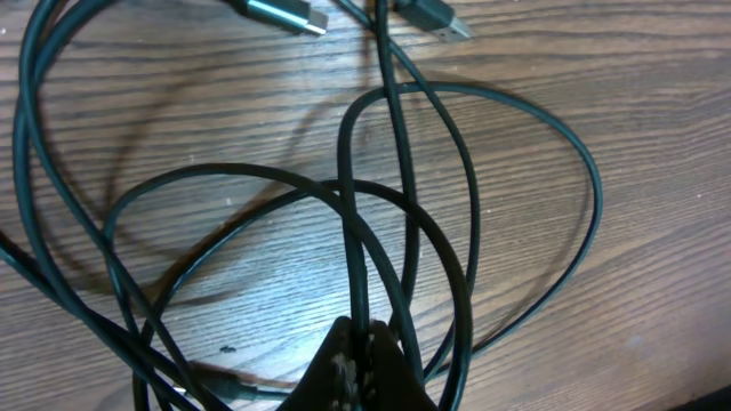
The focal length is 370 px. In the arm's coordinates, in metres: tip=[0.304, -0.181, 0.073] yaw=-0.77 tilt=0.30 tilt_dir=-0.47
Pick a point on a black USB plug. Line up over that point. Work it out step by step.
Black USB plug: pixel (440, 23)
Where the gripper would land: (313, 216)
Gap right in the picture ≈ 0.049 m
Gap up in the picture ≈ 0.080 m
Picture right, in the arm's axes = (cos(yaw), sin(yaw)) = (cos(-0.77), sin(-0.77)) = (0.718, -0.696)
Picture up, in the arm's axes = (-sin(yaw), cos(yaw)) = (0.696, 0.718)
Move = gap right × picture right + gap up × picture up = 0.049 × (0.718, -0.696) + 0.080 × (0.696, 0.718) = (0.091, 0.023) m
Goal = tip + move = (0.304, -0.181) + (0.091, 0.023) = (0.395, -0.158) m
Distance to move = √(0.091² + 0.023²) = 0.094 m
Lined up before moving (within 0.02 m)? 0.094 ≥ 0.02, so no
